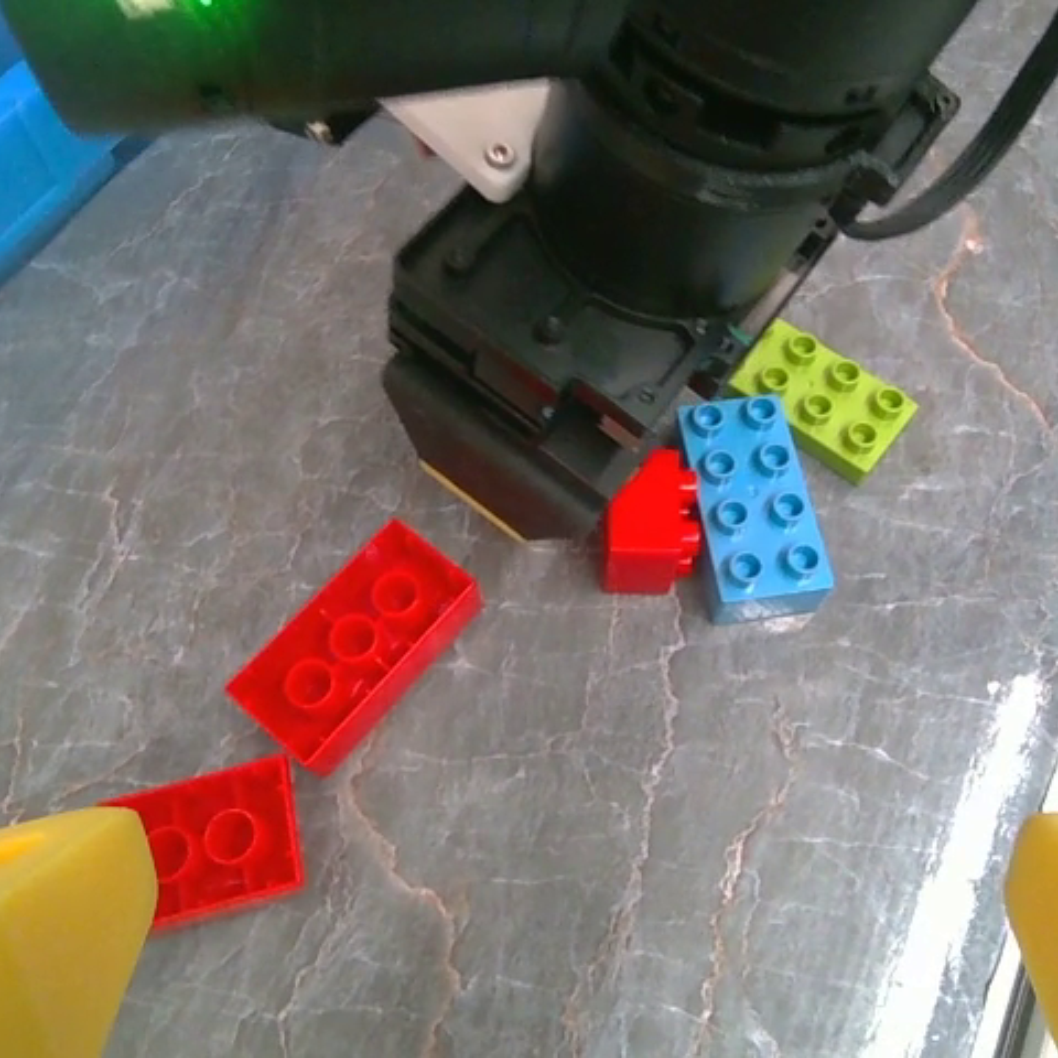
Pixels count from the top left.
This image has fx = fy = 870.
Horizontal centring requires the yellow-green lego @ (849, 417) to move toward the left.
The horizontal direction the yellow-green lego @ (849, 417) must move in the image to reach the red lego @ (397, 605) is left.
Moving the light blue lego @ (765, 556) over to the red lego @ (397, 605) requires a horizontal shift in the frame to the left.
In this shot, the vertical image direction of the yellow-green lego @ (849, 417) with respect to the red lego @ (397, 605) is up.
